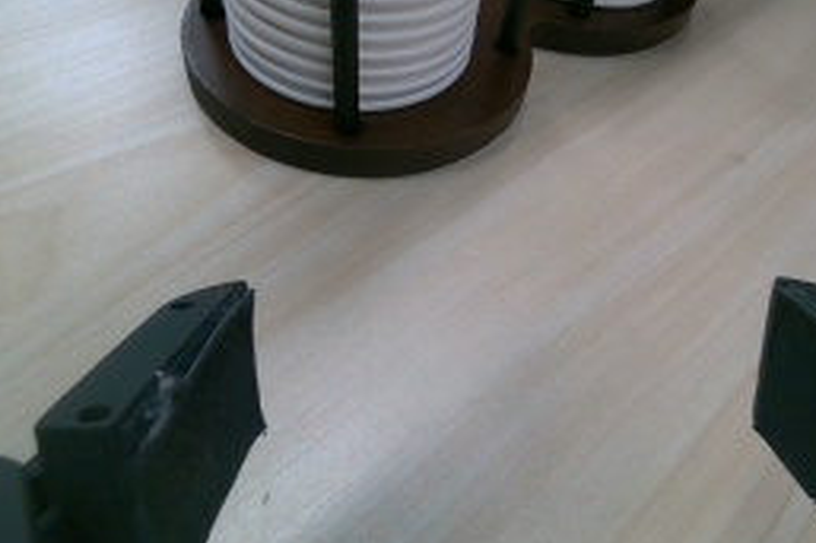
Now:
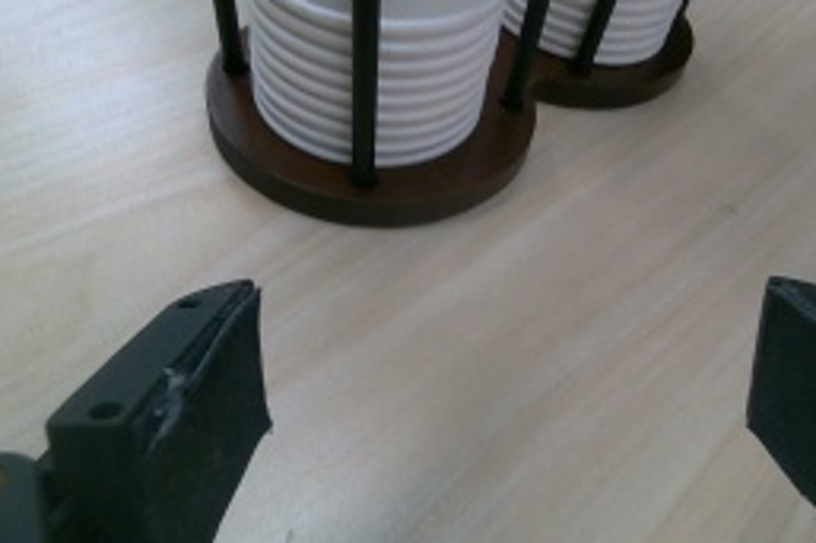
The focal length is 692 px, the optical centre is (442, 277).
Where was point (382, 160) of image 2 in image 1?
[366, 103]
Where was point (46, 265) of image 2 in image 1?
[11, 217]
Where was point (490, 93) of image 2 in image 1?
[482, 34]
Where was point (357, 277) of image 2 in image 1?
[341, 229]
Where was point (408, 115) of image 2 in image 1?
[392, 54]
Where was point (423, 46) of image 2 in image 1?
out of view
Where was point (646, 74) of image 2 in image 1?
[650, 18]
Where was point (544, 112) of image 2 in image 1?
[541, 58]
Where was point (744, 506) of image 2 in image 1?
[751, 465]
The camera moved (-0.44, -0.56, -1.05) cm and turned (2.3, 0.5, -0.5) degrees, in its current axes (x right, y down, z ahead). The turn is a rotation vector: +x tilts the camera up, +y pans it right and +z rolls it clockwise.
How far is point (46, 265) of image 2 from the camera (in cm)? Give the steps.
Same point in image 1: (11, 217)
Lens distortion: small
With the camera's turn undone = (11, 217) rotated by (-2.3, -0.5, 0.5) degrees = (4, 241)
Shift in x = 4 - 46 = -42 px
Pixels from centre = 4 - 442 = -438 px
Depth = (focal length * move right - pixels from centre * move ahead) / shift = (692 * (-0.44) - (-438) * (-1.05)) / (-42) = (-304.48 - 459.9) / (-42) = -764.38 / (-42) = 18.2 cm
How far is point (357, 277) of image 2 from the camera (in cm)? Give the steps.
Same point in image 1: (341, 229)
Lens distortion: small
With the camera's turn undone = (341, 229) rotated by (-2.3, -0.5, 0.5) degrees = (335, 256)
Shift in x = 335 - 357 = -22 px
Pixels from centre = 335 - 442 = -107 px
Depth = (focal length * move right - pixels from centre * move ahead) / shift = (692 * (-0.44) - (-107) * (-1.05)) / (-22) = (-304.48 - 112.35) / (-22) = -416.83 / (-22) = 18.9 cm
